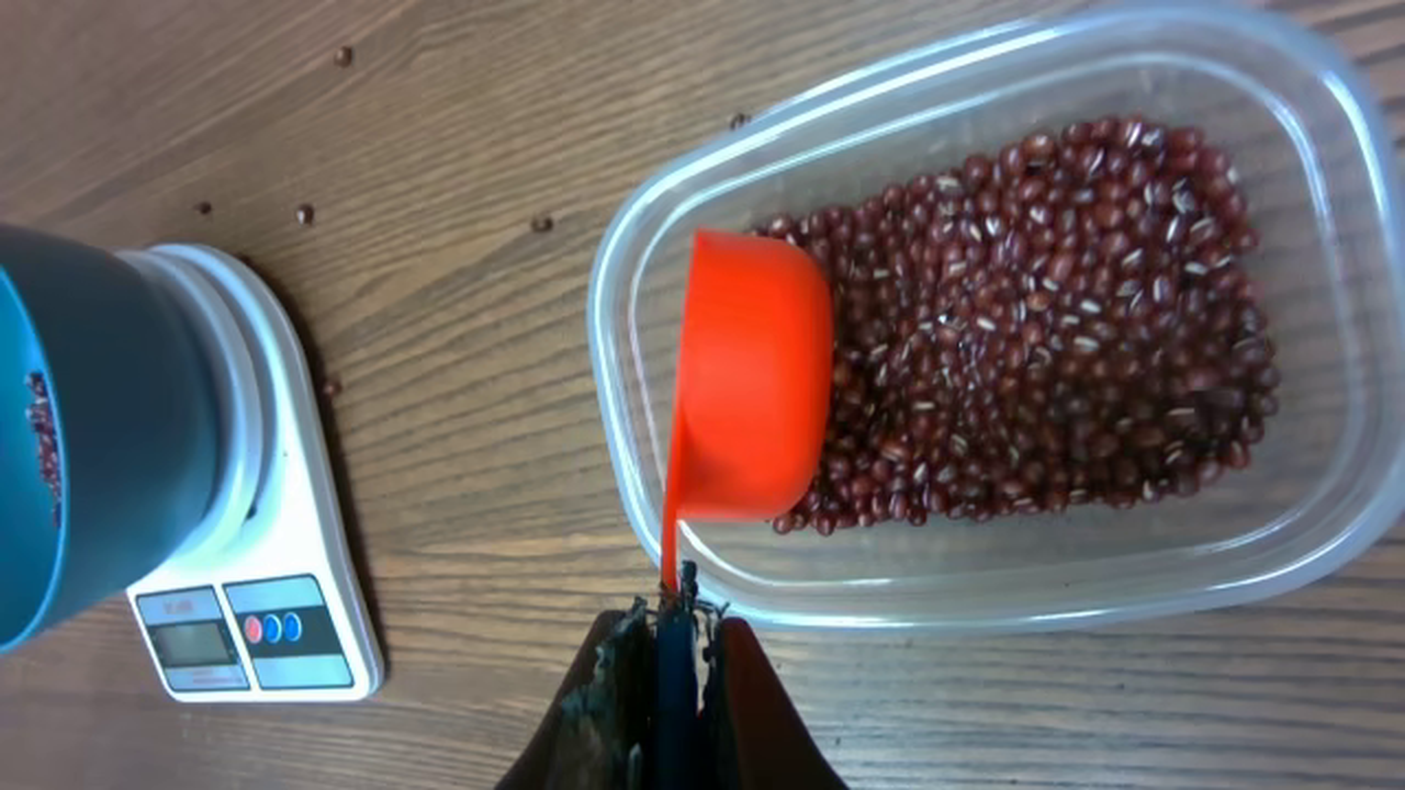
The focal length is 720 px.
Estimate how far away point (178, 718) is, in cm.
39.5
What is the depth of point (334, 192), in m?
0.31
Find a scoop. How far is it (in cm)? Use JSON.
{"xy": [758, 321], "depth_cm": 13.2}
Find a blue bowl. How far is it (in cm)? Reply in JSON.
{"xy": [95, 330], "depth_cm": 24.2}
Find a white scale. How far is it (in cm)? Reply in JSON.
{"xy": [251, 604], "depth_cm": 32.6}
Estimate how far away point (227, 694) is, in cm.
35.1
